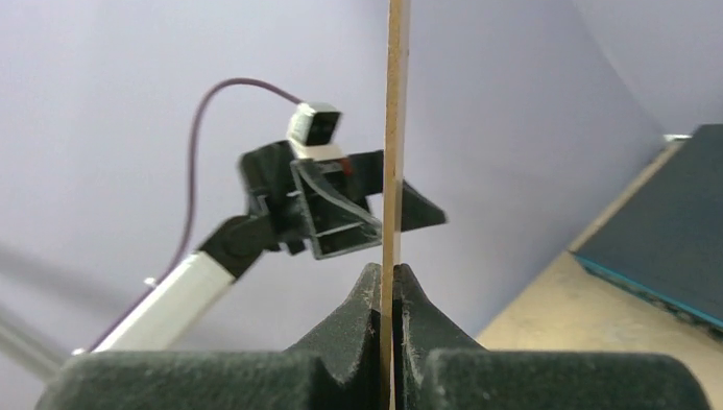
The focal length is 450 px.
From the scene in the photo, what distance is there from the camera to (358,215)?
0.423 meters

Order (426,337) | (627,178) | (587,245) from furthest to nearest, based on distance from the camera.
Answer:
1. (627,178)
2. (587,245)
3. (426,337)

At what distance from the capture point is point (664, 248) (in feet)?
1.776

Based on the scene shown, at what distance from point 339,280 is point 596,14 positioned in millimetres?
621

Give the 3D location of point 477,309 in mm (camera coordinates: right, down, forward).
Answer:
(218, 196, 831)

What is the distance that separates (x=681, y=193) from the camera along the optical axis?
0.590m

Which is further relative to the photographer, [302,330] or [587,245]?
[302,330]

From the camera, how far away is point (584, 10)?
2.452 ft

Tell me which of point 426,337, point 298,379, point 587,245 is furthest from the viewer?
point 587,245

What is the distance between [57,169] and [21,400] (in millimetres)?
389

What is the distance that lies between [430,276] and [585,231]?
0.295 meters

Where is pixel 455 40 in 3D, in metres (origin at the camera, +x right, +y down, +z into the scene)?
(0.157, -0.274, 0.757)

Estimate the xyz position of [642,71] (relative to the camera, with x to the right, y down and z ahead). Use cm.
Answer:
(47.1, -22.5, 73.5)

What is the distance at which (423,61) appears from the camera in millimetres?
758

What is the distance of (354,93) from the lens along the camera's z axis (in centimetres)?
75.6

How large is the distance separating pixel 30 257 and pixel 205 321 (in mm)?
285

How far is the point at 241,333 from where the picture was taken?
801mm

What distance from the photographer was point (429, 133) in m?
0.777

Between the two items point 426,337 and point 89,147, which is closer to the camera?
point 426,337

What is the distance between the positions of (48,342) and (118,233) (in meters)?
0.222

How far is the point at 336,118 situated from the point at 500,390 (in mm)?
480

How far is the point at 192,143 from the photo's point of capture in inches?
29.25

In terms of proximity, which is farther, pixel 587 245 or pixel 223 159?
pixel 223 159
